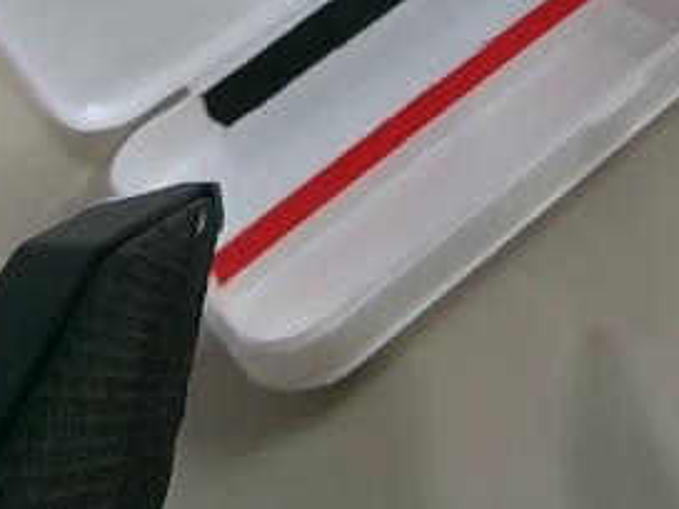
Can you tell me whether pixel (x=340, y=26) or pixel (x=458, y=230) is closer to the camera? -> Closer: pixel (x=458, y=230)
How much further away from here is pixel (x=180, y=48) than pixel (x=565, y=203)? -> Around 3.9 cm, I think.
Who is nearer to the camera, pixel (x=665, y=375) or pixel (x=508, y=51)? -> The nearer one is pixel (x=665, y=375).
